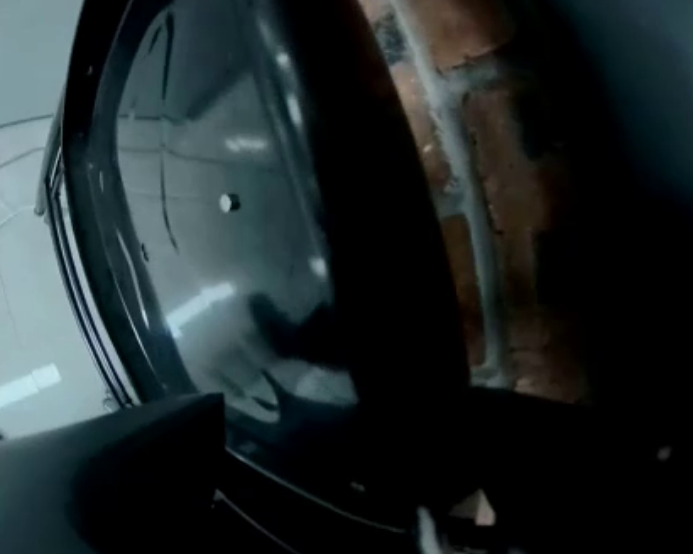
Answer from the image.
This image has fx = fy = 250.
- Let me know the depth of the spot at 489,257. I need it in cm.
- 14.0 centimeters
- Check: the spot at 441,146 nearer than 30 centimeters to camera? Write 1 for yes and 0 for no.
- 1
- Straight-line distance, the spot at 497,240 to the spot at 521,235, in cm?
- 1.4 centimeters
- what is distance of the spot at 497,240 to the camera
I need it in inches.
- 5.3 inches
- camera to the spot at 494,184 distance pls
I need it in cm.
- 12.7 centimeters
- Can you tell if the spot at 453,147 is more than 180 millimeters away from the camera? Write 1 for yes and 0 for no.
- 0
